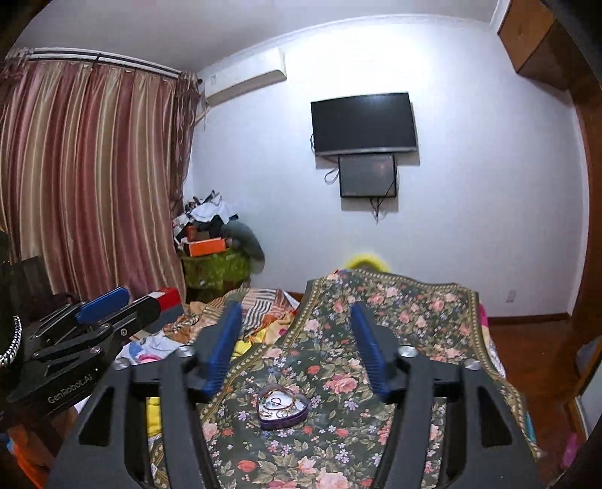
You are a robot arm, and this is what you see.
Quick one: depth of the spot at pixel [322, 173], in feet? -> 5.4
How far is the spot at pixel [316, 187] from where the picture was taken, in feet? -> 5.6
Give an estimate of the distance between the spot at pixel [316, 187] and the spot at pixel [246, 245]. Answer in feet. -> 2.4
camera to the spot at pixel [209, 163] distance pls
Answer in feet. -> 6.8
Need the farther of the spot at pixel [246, 245] and the spot at pixel [372, 331] from the camera. -> spot at pixel [246, 245]
Need depth of the spot at pixel [475, 327] from the camera. Answer in feet. -> 2.1
Length of the straight line joining the spot at pixel [322, 173] and the spot at pixel [120, 281], in feet? -> 5.8
what is distance of the spot at pixel [120, 281] to the camera
Answer in feet. -> 4.7
